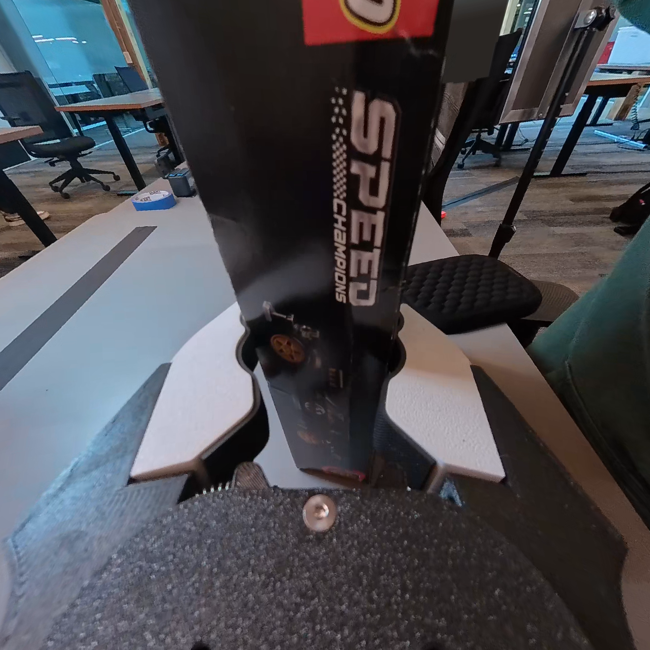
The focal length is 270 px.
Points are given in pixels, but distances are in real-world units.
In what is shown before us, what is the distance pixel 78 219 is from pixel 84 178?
3.650 feet

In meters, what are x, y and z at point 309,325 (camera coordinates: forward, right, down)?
(0.092, -0.005, 0.000)

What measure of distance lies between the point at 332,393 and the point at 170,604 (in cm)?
8.2

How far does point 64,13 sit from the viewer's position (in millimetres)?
4119

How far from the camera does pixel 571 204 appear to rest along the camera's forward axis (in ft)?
7.30

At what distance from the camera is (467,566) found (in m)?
0.04

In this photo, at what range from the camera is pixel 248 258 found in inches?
3.17

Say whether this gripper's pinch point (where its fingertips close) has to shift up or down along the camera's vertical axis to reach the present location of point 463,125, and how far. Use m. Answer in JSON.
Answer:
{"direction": "up", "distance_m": 0.610}

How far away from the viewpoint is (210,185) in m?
0.07

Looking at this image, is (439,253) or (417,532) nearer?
(417,532)

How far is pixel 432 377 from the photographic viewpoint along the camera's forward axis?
84 millimetres

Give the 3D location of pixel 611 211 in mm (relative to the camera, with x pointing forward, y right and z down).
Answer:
(2097, 2204, -873)

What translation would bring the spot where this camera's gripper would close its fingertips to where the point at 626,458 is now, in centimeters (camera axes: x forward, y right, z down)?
(5.7, 22.2, 10.8)

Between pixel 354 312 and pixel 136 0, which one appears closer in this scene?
pixel 136 0

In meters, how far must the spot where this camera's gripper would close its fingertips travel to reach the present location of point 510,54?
1.09

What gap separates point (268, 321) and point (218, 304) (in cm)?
30.9

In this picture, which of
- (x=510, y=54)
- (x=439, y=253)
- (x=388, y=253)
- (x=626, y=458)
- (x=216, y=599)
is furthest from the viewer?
(x=510, y=54)

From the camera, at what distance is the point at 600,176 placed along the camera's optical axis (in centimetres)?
263.7

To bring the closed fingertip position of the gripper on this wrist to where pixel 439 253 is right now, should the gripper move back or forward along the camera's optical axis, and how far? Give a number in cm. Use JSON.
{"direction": "forward", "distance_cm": 29.9}

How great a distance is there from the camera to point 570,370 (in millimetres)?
259

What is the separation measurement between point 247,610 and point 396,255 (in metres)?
0.07

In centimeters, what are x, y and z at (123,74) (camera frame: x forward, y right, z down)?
(333.4, -246.9, -305.7)

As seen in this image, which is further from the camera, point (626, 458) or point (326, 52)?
point (626, 458)

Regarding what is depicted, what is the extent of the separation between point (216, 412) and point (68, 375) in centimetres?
34.3

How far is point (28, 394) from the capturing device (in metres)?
0.28

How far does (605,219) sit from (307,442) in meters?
2.90

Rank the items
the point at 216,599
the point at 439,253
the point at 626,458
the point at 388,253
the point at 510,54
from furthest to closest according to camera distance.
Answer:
1. the point at 510,54
2. the point at 439,253
3. the point at 626,458
4. the point at 388,253
5. the point at 216,599
